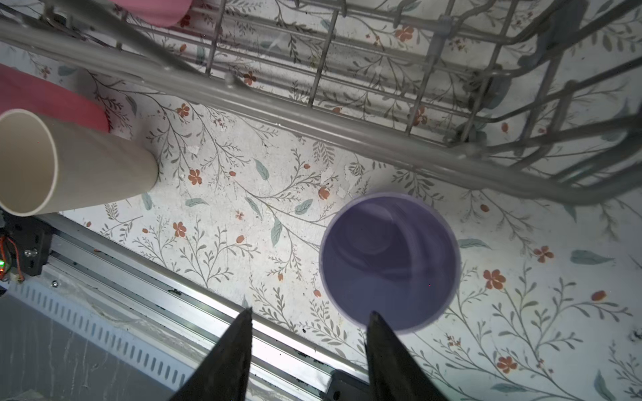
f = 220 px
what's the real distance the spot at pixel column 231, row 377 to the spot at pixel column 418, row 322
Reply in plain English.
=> Straight line: 110mm.
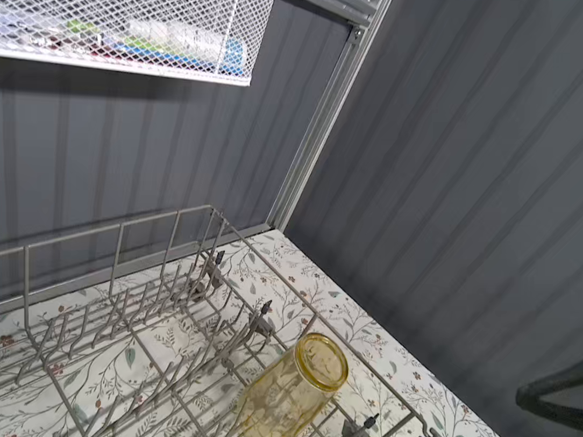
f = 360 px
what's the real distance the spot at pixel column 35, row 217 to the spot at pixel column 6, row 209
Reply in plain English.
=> Straight line: 38mm.
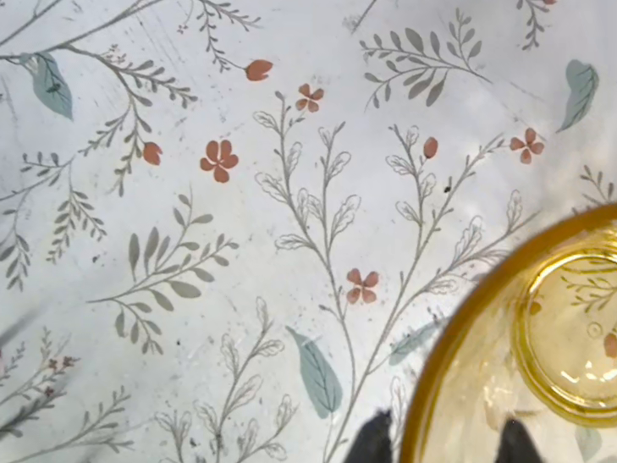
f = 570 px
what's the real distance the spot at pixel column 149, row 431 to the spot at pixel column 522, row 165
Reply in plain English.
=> Straight line: 177mm.
